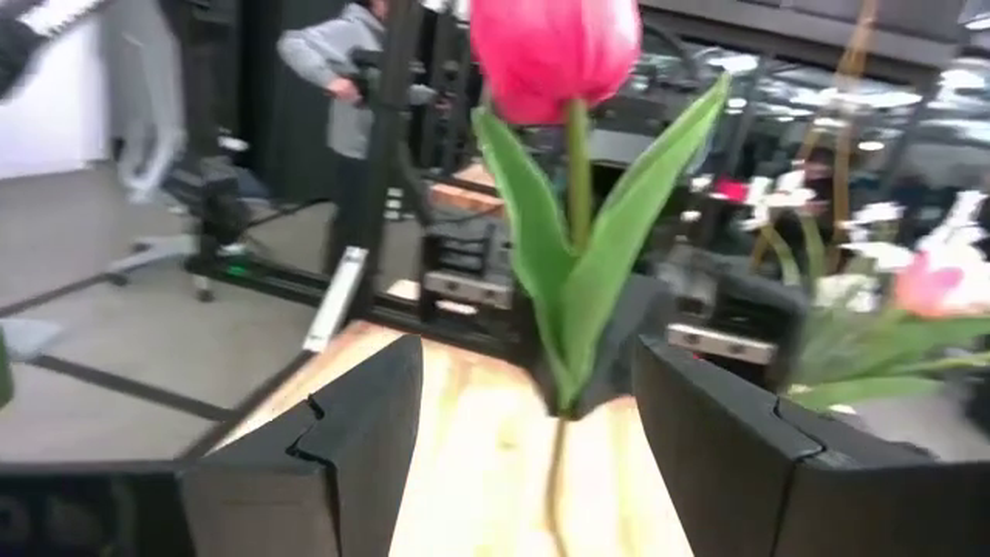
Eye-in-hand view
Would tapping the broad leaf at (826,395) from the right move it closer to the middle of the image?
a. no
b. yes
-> b.
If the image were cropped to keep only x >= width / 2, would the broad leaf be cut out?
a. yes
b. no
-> b.
